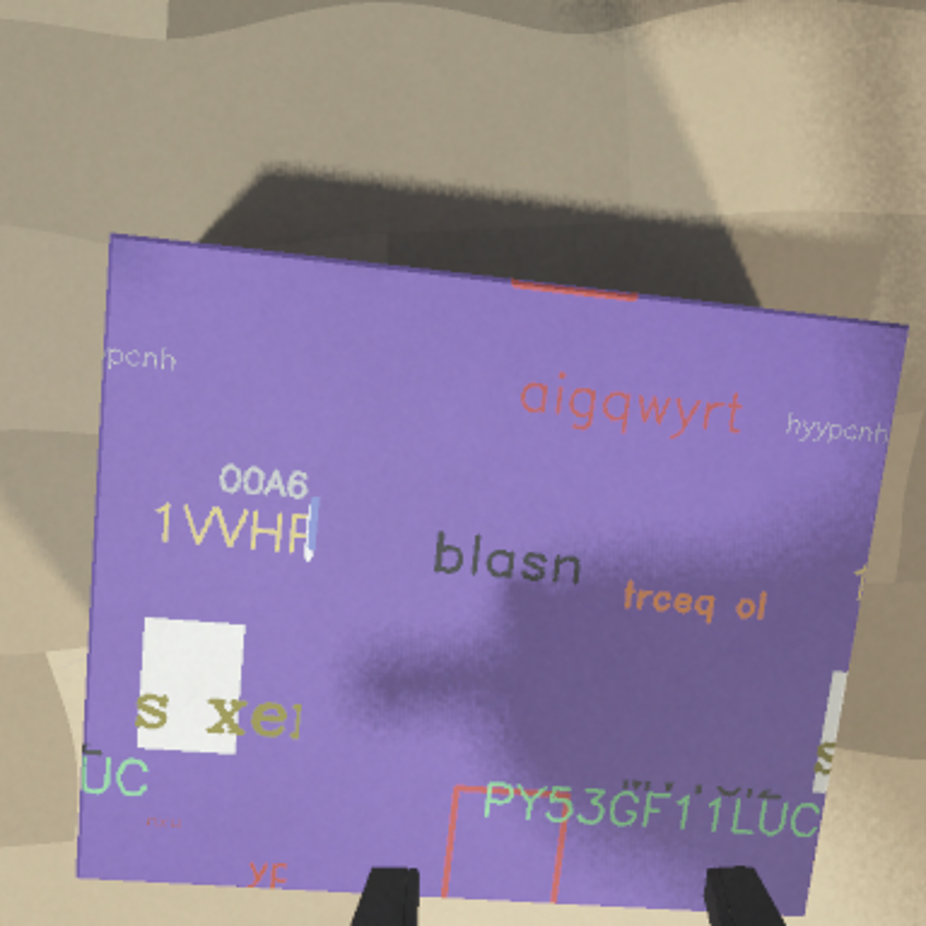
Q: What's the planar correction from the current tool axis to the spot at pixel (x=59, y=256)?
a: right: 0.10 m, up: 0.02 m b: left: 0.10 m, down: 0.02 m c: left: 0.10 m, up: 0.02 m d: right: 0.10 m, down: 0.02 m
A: c
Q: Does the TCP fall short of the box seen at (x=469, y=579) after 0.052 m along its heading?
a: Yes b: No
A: a
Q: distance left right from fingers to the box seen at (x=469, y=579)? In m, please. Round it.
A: Left: 0.01 m
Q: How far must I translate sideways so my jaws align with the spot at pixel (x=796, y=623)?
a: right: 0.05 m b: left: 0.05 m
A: a
